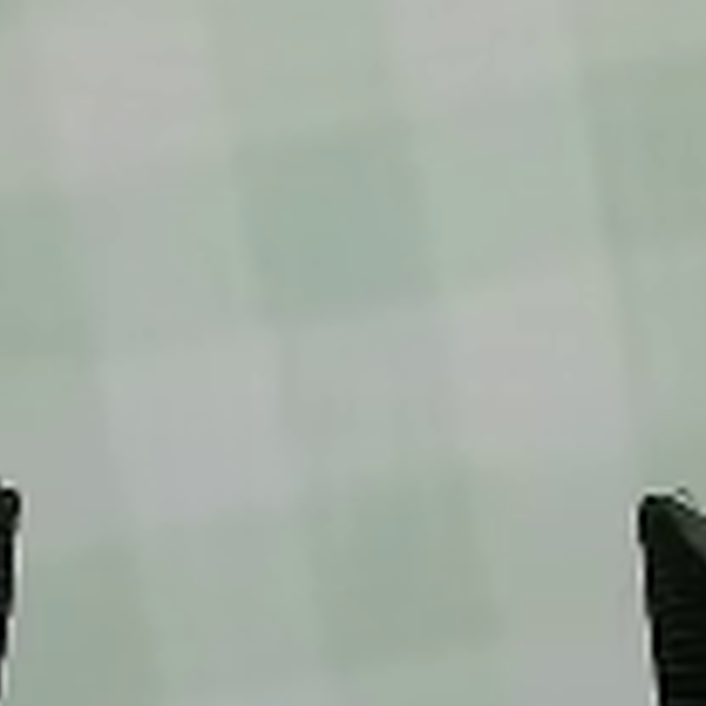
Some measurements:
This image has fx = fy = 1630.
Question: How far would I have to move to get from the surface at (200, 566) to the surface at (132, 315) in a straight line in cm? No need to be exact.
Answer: 6

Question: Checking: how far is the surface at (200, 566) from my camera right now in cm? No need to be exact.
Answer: 37

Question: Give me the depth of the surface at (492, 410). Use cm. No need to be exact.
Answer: 37

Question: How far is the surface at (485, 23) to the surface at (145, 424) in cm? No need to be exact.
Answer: 12

